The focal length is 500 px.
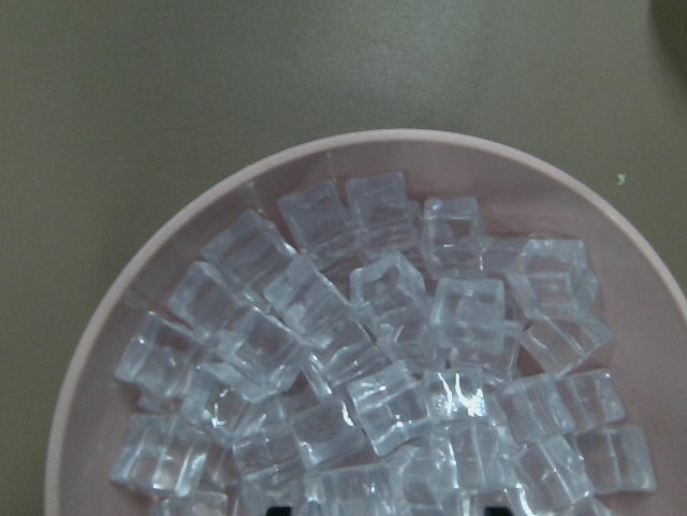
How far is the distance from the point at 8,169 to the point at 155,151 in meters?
0.064

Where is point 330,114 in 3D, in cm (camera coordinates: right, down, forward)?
(-0.7, -6.9, 24.0)

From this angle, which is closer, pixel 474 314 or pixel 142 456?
pixel 142 456

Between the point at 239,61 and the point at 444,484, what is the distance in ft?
0.665

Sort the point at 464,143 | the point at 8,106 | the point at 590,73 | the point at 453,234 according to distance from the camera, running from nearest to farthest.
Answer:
the point at 464,143 → the point at 453,234 → the point at 8,106 → the point at 590,73

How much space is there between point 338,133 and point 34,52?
143mm

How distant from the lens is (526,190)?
0.534 ft

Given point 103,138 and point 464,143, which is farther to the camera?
point 103,138

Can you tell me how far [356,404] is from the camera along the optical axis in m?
0.178

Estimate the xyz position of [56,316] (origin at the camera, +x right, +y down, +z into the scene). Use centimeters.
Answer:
(-12.9, 2.7, 22.2)

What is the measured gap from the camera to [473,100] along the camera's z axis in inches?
9.84

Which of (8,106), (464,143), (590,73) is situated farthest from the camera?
(590,73)

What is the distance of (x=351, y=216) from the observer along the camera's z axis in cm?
16.9

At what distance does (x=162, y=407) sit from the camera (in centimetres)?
16.4

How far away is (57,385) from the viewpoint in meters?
0.221

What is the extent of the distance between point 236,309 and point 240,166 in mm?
91

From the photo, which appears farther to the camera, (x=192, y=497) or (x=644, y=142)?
(x=644, y=142)

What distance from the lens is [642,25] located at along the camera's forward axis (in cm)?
26.4

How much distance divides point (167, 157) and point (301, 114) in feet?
0.215

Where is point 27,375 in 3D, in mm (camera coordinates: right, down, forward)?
(-141, 53, 219)

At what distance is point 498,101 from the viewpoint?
252mm

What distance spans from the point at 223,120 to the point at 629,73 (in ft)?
0.696

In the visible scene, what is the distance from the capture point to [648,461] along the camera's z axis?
17.0cm
